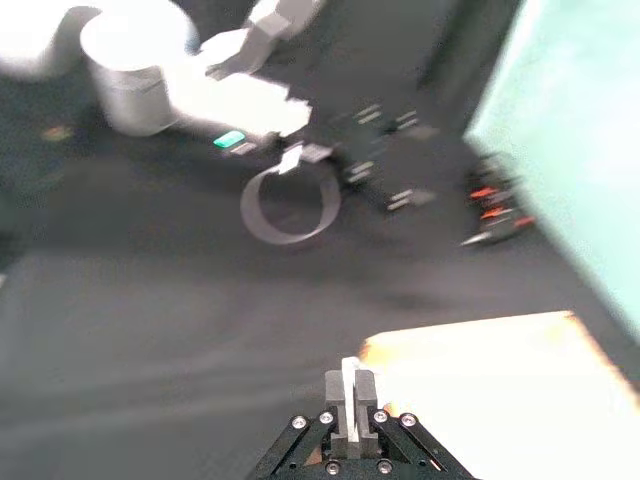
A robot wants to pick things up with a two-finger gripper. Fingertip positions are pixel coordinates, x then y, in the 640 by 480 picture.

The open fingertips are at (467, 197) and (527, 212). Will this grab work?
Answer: Yes

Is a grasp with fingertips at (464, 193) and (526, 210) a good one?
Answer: Yes

